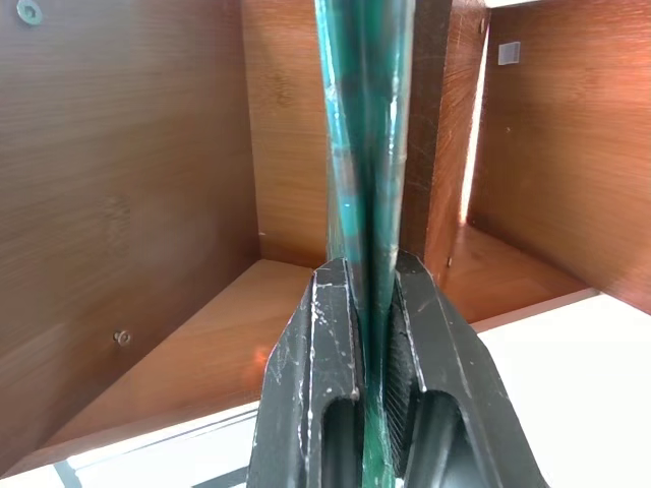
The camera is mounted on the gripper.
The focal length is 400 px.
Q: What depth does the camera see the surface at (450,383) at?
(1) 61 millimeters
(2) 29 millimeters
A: 1
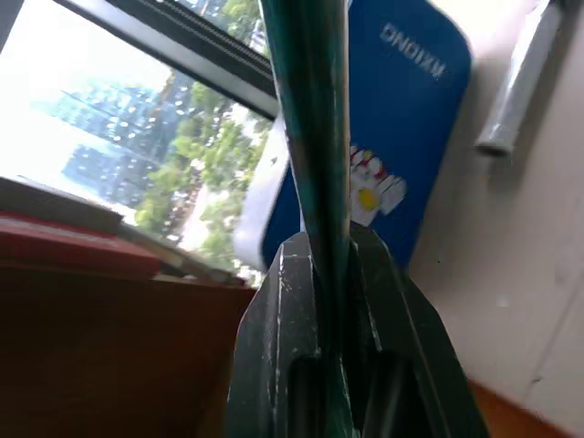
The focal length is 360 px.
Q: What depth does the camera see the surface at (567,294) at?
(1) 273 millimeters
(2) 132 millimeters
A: 1
